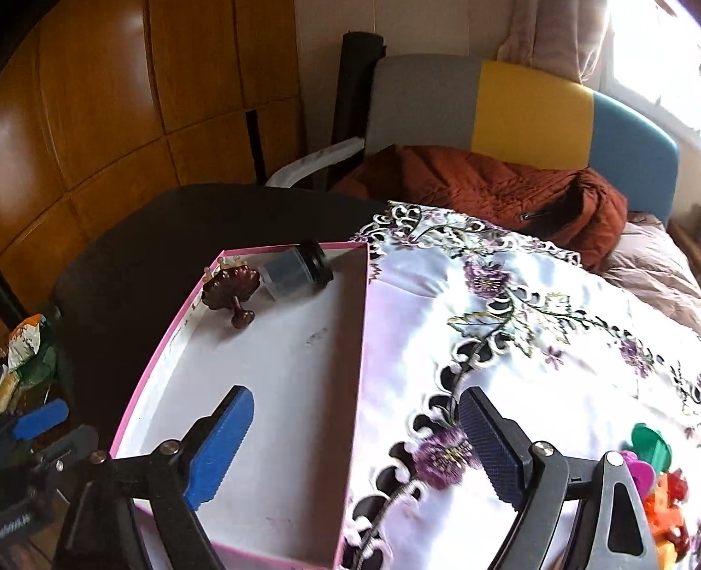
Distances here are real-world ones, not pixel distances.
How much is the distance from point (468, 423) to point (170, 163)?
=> 1.070 m
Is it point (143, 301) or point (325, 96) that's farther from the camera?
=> point (325, 96)
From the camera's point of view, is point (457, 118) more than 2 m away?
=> no
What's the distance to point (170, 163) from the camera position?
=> 0.775 m
